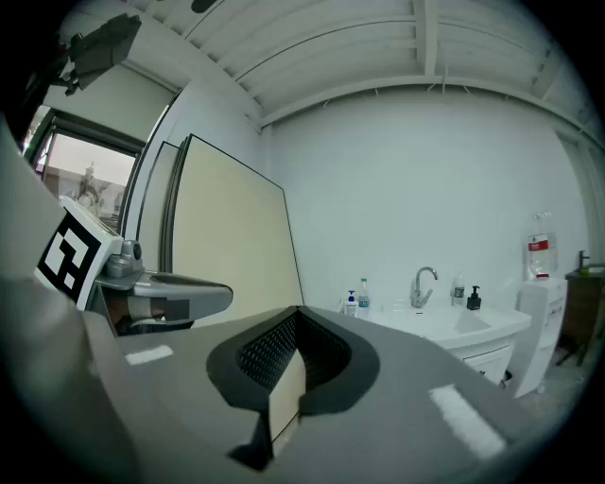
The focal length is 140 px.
Which is closest to the camera between the spot at [319, 222] and the spot at [243, 302]?
A. the spot at [319, 222] B. the spot at [243, 302]
B
Is the spot at [377, 222] set back farther from the camera than the spot at [258, 328]?
A. No B. Yes
B
is the camera less than 500 millimetres away from the spot at [369, 213]
A. Yes B. No
B
How far from the camera would you say the spot at [332, 258] is?
A. 1946 millimetres B. 3466 millimetres C. 1093 millimetres
C
Estimate depth: the spot at [371, 168].
A. 1024 millimetres B. 1806 millimetres
A
What's the straight distance from the spot at [377, 222] over to the spot at [319, 222]?
A. 460 millimetres B. 1921 millimetres C. 940 millimetres D. 225 millimetres
A
